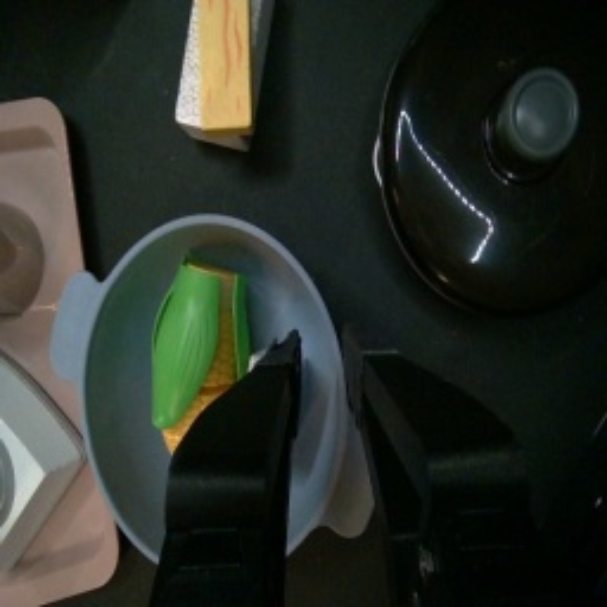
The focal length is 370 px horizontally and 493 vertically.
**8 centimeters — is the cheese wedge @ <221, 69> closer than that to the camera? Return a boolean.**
False

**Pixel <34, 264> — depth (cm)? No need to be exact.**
22 centimeters.

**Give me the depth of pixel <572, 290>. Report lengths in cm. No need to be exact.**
16 centimeters.

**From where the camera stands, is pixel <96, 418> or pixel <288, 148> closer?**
Pixel <96, 418>.

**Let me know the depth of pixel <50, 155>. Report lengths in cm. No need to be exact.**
23 centimeters.

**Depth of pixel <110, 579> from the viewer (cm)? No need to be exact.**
22 centimeters.

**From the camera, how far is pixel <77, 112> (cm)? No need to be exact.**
23 centimeters.

